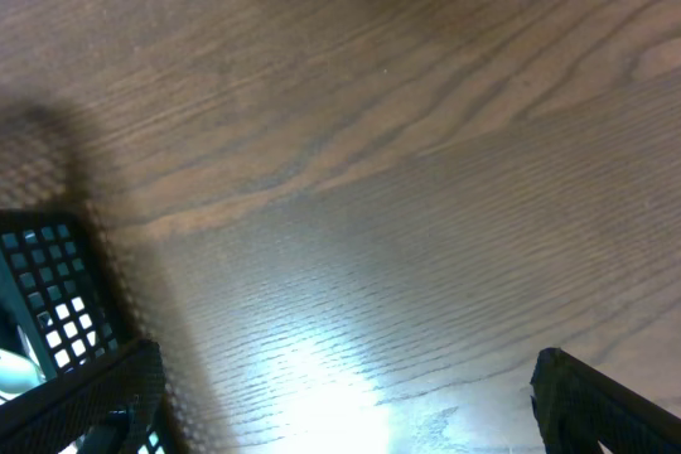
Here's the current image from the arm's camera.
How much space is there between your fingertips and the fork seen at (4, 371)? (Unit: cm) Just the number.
31.4

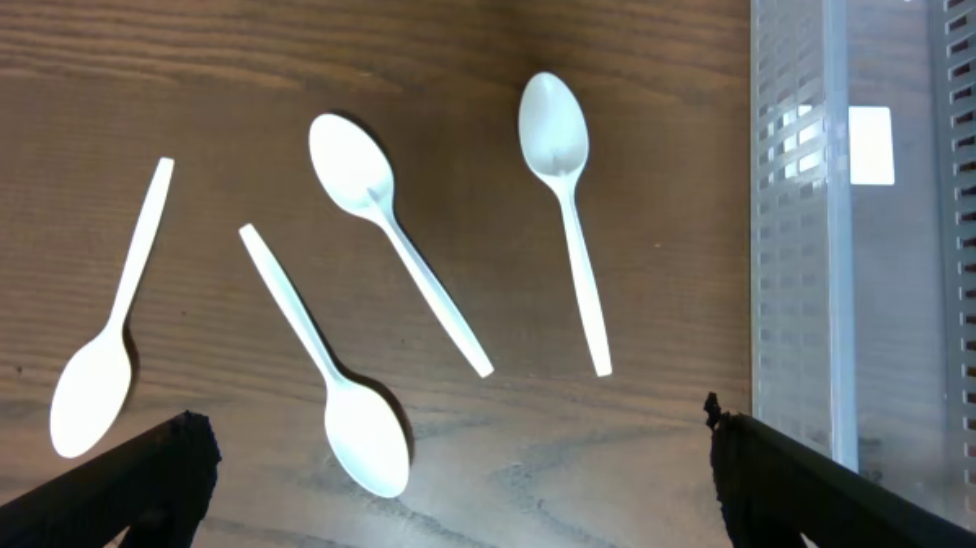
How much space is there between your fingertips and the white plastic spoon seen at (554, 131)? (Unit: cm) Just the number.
23.0

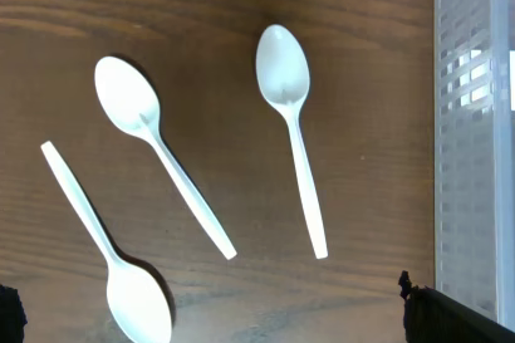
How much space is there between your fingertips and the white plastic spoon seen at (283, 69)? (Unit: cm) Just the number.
23.1

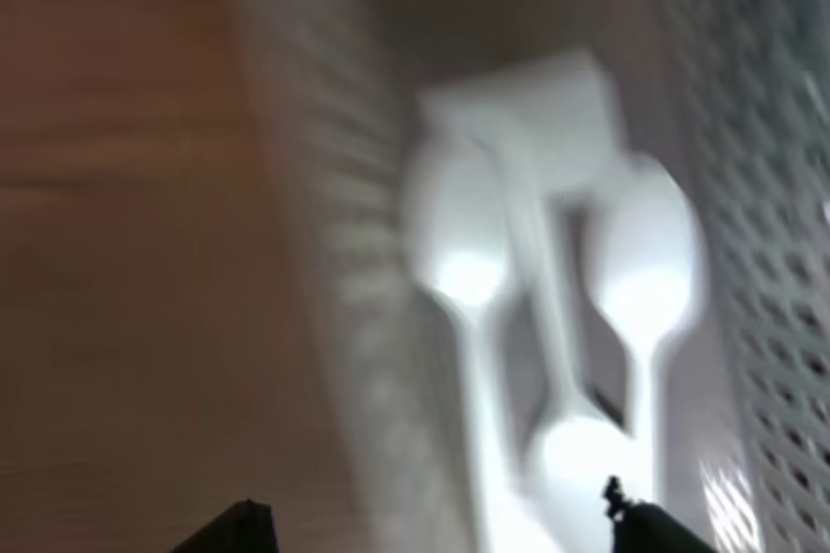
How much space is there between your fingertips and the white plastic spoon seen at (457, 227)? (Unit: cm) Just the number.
15.6

